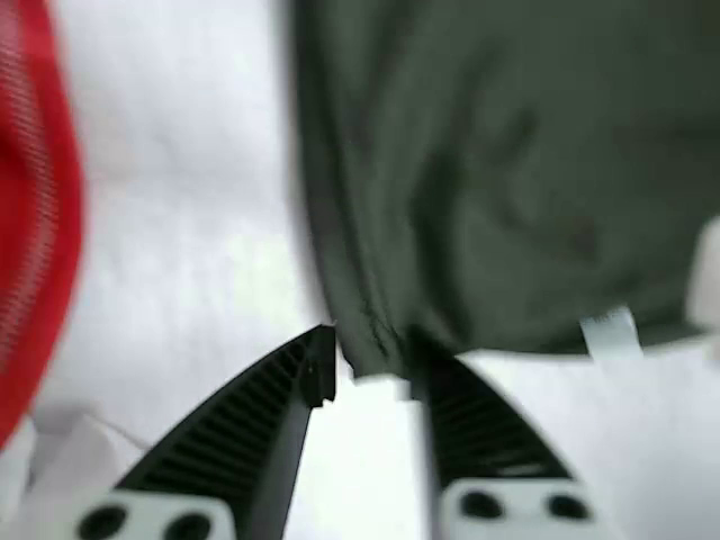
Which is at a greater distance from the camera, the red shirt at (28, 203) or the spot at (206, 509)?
The red shirt at (28, 203) is farther.
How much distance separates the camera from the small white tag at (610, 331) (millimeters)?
183mm or so.
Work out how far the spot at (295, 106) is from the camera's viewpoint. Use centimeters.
Looks like 16.1cm.
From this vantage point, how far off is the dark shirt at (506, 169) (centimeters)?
About 16.5cm.
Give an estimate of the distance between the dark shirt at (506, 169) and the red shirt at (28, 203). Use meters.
Estimated: 0.150m.
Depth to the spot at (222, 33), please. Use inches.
The camera is 6.1in from the spot at (222, 33).
